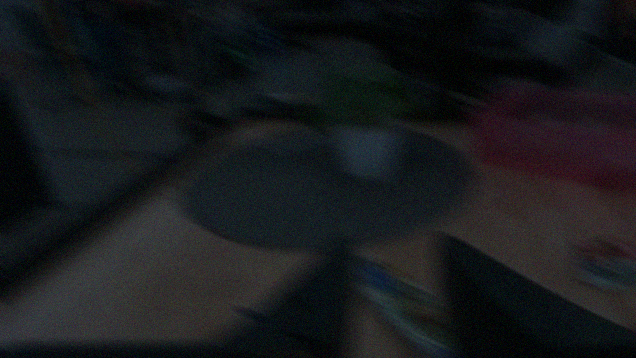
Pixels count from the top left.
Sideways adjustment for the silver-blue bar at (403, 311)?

right 2.5 cm

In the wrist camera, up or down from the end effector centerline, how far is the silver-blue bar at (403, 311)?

down 14.3 cm

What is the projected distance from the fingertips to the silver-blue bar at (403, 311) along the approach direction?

15.8 cm

